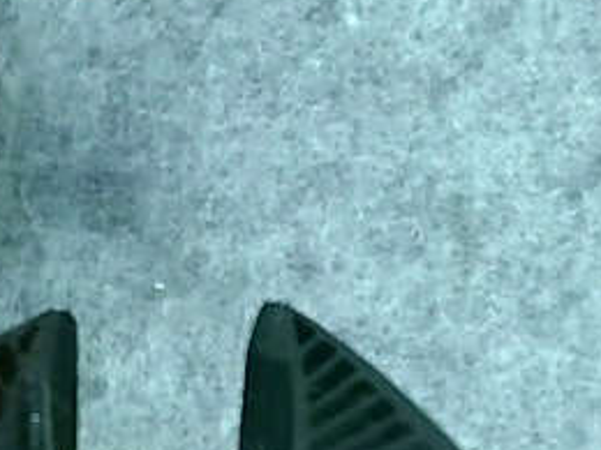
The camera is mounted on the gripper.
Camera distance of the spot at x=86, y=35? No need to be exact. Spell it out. one hundred fifty-three millimetres
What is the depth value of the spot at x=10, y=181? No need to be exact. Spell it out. one hundred fifty-seven millimetres
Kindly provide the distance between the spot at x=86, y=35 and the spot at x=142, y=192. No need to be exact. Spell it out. twenty-five millimetres
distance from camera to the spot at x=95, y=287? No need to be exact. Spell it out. one hundred fifty-nine millimetres
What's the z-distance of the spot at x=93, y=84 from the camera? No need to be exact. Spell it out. one hundred fifty-five millimetres
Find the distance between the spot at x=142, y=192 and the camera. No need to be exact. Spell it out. one hundred fifty-eight millimetres
